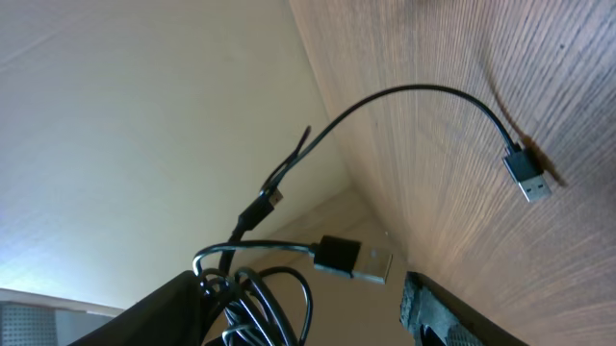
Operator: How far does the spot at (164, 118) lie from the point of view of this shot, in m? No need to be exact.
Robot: 0.50 metres
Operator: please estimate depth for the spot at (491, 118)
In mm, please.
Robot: 190 millimetres
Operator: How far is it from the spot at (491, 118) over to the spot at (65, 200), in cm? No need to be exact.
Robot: 63 centimetres
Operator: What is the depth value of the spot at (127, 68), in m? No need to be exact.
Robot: 0.42 metres
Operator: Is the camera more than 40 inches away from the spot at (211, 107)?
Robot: no
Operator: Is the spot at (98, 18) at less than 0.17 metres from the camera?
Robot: no
